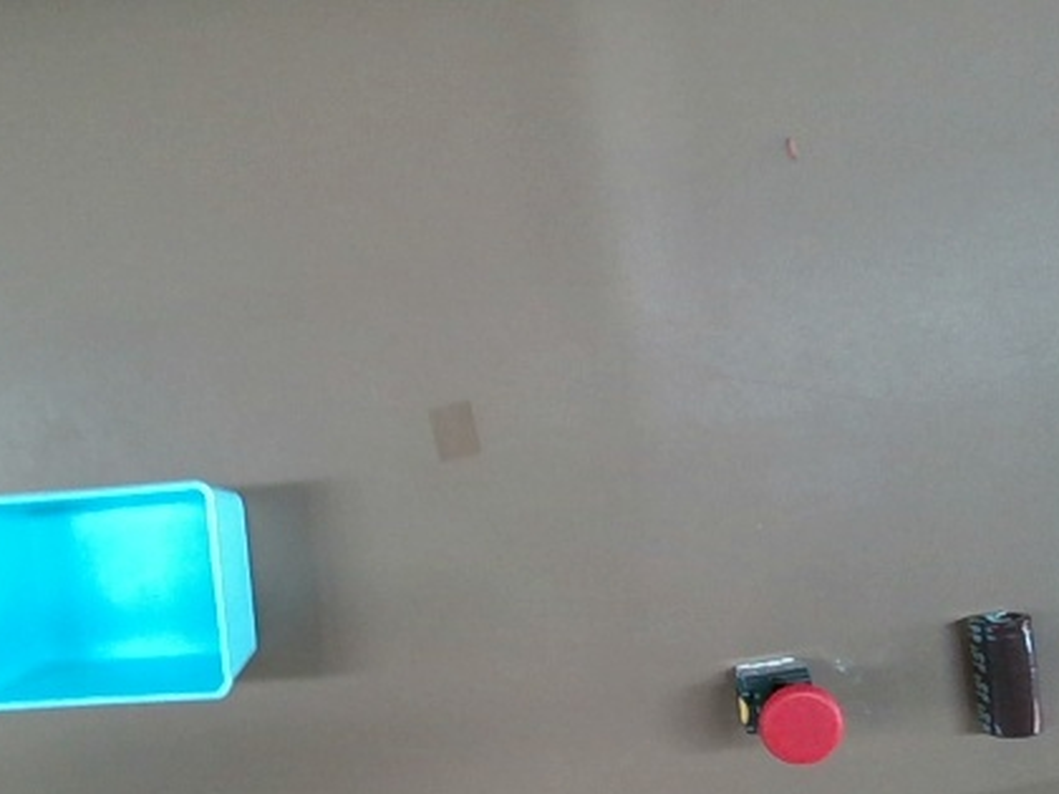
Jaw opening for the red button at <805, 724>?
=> 0.038 m
